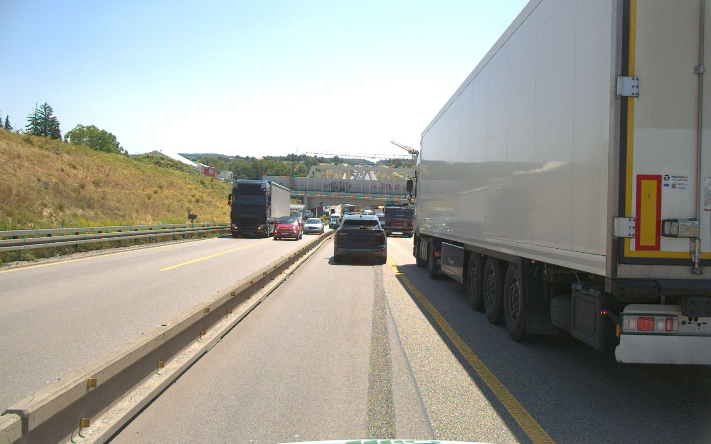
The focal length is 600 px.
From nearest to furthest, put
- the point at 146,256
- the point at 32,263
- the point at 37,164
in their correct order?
the point at 32,263 → the point at 146,256 → the point at 37,164

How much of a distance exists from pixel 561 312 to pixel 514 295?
1.32m

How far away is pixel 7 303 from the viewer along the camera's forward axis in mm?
10143

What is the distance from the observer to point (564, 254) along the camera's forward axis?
19.0 feet

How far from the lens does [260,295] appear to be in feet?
34.9

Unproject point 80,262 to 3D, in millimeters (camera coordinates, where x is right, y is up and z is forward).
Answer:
(-8790, -1311, 18708)

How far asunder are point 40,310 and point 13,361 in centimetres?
368

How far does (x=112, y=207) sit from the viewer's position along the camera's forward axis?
38533 mm

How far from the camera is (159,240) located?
30.7 metres

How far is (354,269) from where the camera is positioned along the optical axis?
1797cm

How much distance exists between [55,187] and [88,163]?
1300 cm

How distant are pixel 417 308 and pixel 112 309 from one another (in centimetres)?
505

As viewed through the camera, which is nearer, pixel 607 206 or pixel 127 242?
pixel 607 206

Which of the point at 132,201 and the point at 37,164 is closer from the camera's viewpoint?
the point at 37,164

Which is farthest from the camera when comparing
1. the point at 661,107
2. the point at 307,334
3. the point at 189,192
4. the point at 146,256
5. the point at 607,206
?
the point at 189,192

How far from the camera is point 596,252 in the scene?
16.6ft

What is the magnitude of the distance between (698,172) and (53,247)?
20205mm

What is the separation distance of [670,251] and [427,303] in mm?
6912

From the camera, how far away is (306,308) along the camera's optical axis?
10118 millimetres

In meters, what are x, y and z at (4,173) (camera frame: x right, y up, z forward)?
(-18.02, 2.17, 30.18)

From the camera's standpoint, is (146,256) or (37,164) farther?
(37,164)

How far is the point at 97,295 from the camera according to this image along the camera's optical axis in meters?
11.3

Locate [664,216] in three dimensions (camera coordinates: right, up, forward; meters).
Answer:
(2.11, 0.01, 4.17)
